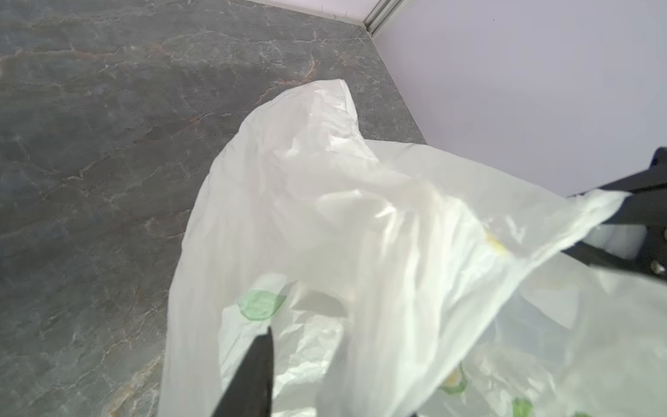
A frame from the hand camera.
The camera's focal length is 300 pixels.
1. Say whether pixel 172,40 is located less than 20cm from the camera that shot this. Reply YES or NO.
NO
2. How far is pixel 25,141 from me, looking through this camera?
approx. 22.7cm
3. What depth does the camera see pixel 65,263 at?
approx. 22.1cm
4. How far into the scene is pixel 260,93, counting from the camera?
approx. 40.5cm
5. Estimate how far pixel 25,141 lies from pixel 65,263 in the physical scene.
approx. 10.4cm
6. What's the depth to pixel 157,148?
approx. 29.2cm
